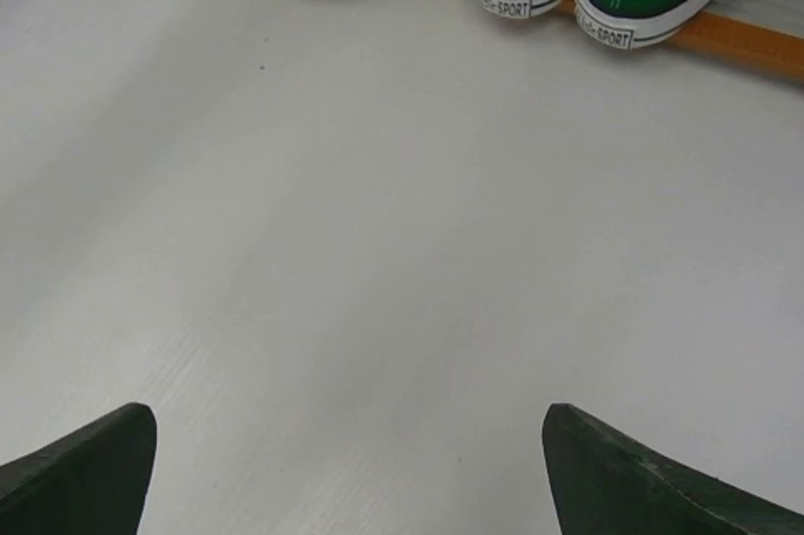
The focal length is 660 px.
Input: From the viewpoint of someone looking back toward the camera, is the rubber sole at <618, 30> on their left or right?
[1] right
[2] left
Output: 2
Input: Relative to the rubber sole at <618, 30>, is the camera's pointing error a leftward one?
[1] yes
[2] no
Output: 1
